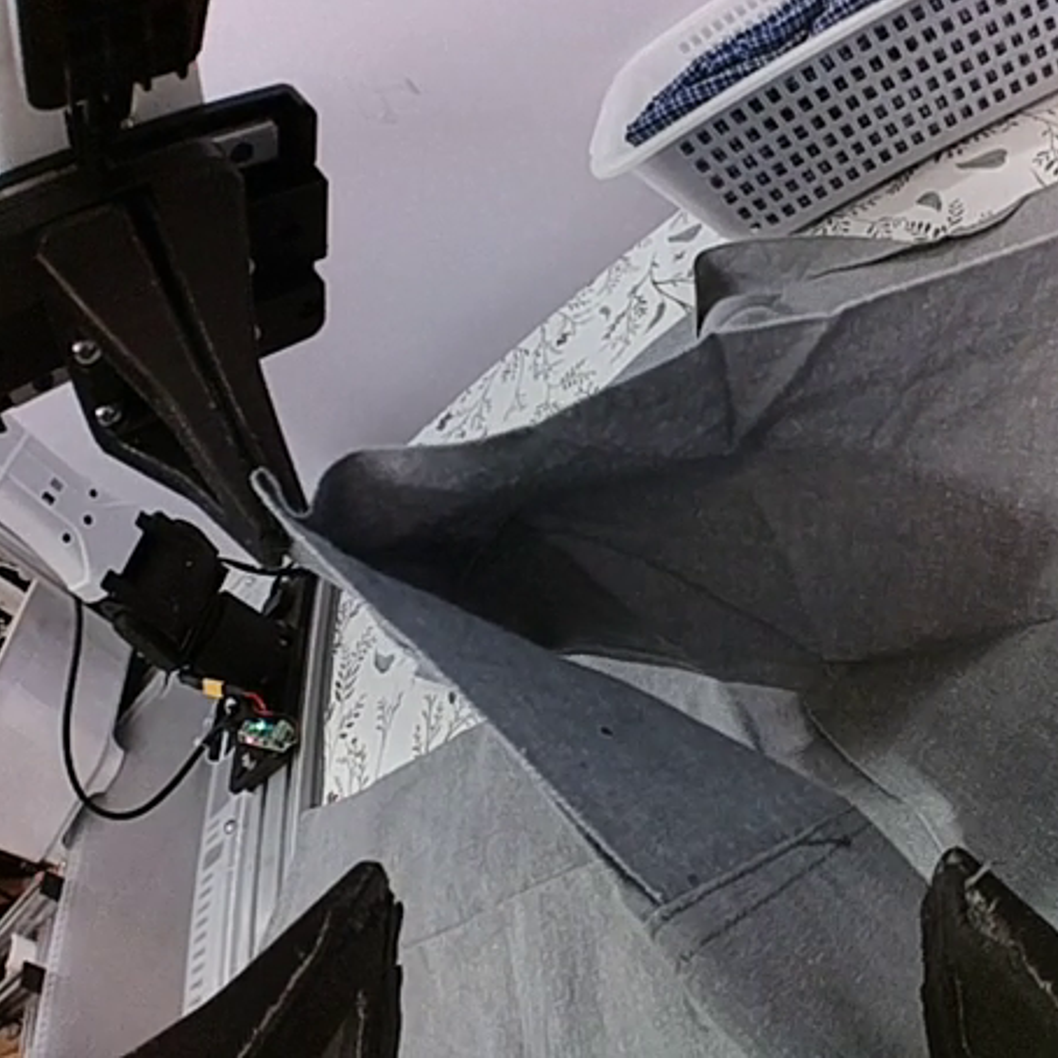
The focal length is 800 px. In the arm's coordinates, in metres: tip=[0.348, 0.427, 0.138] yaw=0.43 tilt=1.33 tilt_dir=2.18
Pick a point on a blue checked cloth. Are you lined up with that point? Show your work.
Blue checked cloth: pixel (725, 66)
Spot straight below the gripper: (951, 998)
Error right in the image: about 0.042 m (as if seen from straight overhead; perspective puts the point's pixel left of the landing spot)
Error up in the image: about 0.363 m
Image right, in the arm's axes = (cos(yaw), sin(yaw)) = (cos(0.43), sin(0.43)) = (0.909, 0.417)
Image up, in the arm's axes = (-sin(yaw), cos(yaw)) = (-0.417, 0.909)
Move = error right * image right + error up * image up = 0.042 * (0.909, 0.417) + 0.363 * (-0.417, 0.909) = (-0.113, 0.347) m
Goal = tip + move = (0.348, 0.427) + (-0.113, 0.347) = (0.235, 0.774) m
Length of the move = sqrt((-0.113)^2 + 0.347^2) = 0.365 m
Lined up (within 0.02 m)? 0.365 >= 0.02, so no
